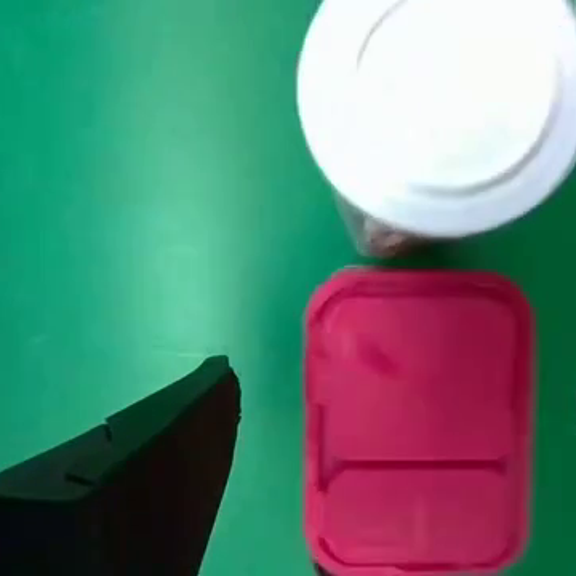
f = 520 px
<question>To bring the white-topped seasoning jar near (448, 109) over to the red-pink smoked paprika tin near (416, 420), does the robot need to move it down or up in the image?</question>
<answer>down</answer>
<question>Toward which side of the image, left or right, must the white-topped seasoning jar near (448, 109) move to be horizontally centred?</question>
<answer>left</answer>
